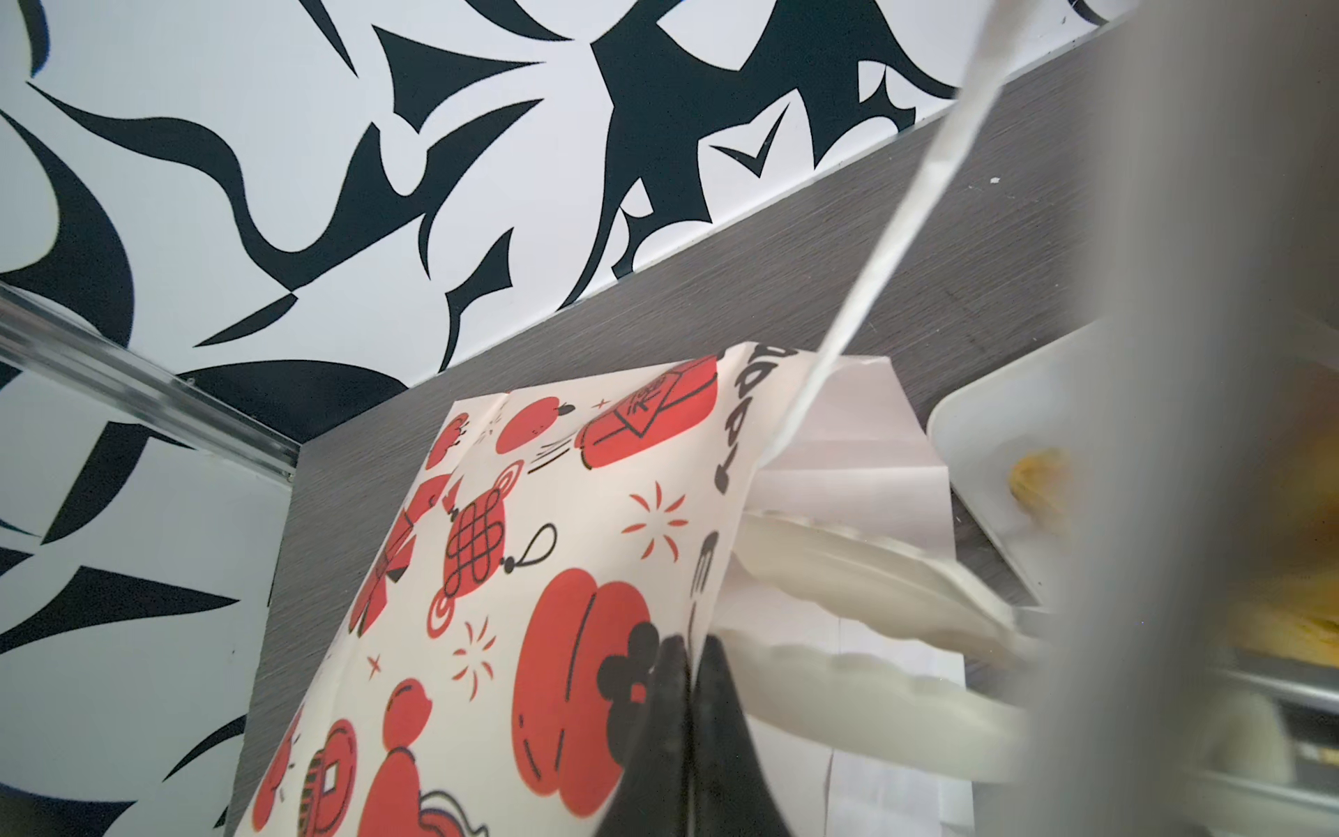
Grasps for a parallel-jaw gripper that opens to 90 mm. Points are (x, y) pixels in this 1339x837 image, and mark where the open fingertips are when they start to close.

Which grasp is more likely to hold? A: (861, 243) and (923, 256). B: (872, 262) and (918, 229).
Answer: A

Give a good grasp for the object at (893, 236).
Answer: [[874, 239], [923, 248]]

